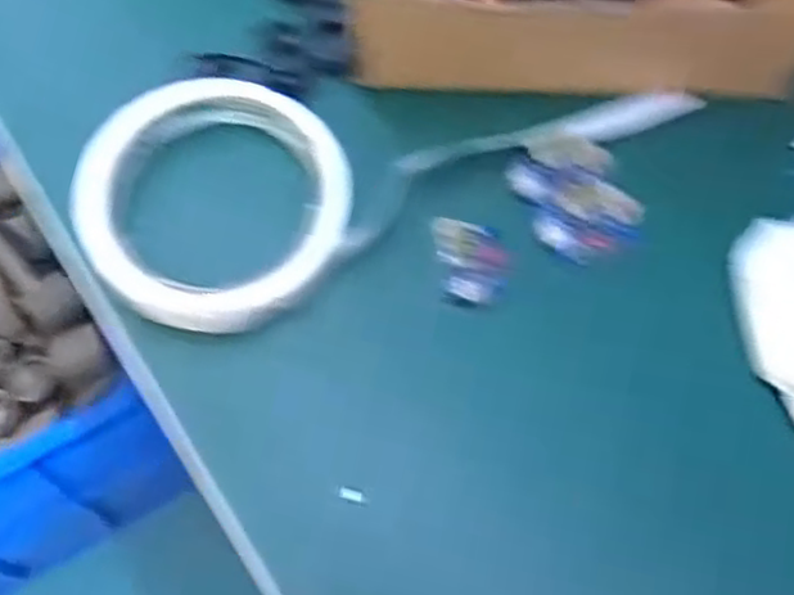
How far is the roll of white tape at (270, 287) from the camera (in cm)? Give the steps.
Opposite edges: (69, 206), (352, 206)
Physical size ≈ 10.1 cm
Size in the image = 352 − 69 = 283 px
Focal length ≈ 880 px
Depth = focal length × physical size ÷ size in the image = 880 × 10.1 ÷ 283 = 31.4 cm
